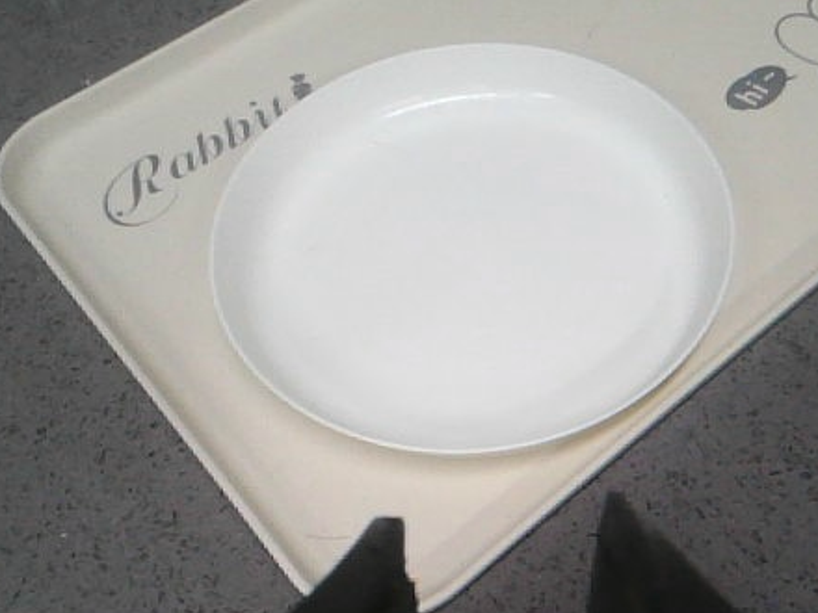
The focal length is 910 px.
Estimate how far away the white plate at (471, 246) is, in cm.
31.9
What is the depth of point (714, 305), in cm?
30.0
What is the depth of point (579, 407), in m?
0.30
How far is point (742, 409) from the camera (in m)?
0.30
